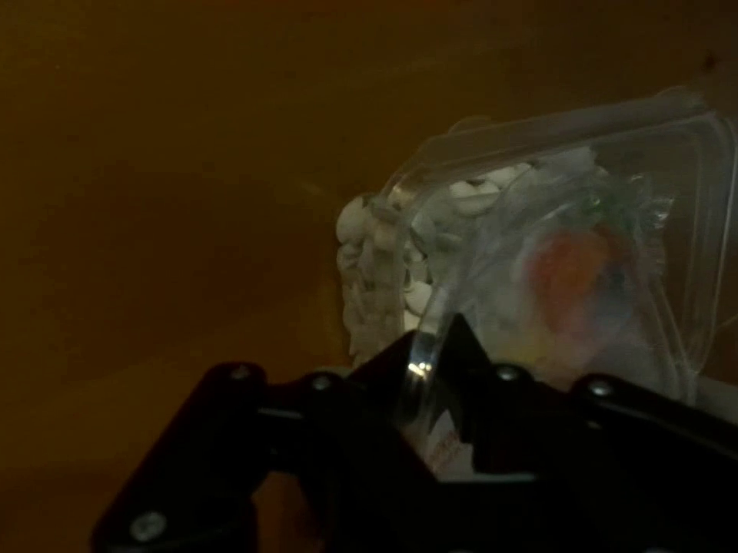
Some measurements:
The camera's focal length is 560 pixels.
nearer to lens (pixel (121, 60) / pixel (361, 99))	Pixel (121, 60)
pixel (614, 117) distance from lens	29.1 cm
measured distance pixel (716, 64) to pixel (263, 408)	35.4 cm
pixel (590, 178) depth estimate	25.0 cm
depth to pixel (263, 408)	11.4 cm
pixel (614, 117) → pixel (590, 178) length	6.2 cm
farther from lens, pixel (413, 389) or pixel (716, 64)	Pixel (716, 64)
